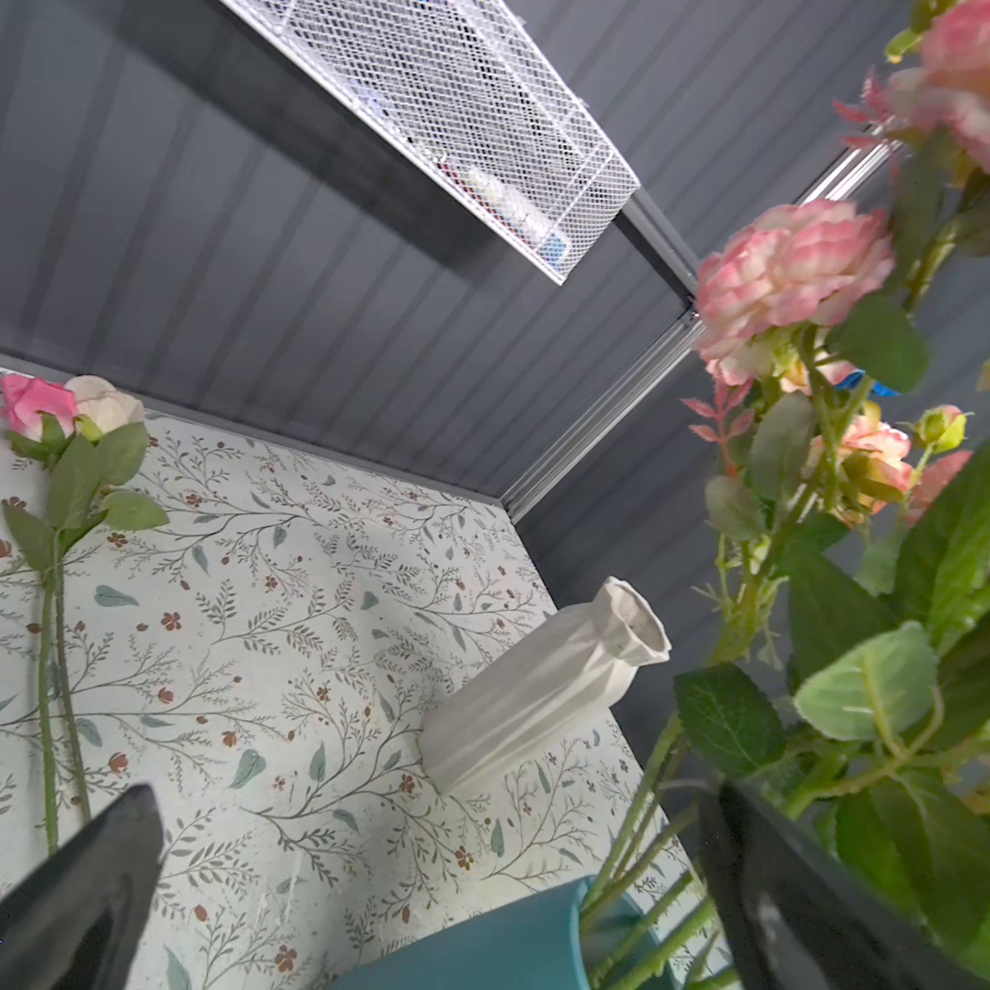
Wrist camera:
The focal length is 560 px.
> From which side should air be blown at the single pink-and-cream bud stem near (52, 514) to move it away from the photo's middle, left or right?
right
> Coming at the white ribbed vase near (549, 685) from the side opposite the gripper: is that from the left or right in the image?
right
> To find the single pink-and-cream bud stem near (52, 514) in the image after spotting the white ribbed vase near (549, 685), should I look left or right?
left
